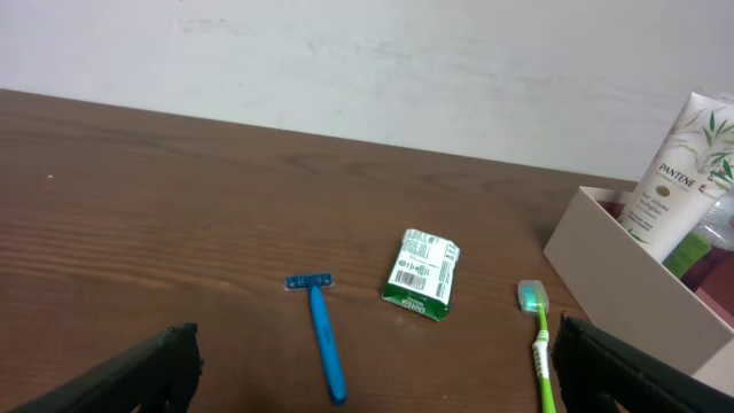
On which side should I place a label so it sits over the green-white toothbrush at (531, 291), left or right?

right

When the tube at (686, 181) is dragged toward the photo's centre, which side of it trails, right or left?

right

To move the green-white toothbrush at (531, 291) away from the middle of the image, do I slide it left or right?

right

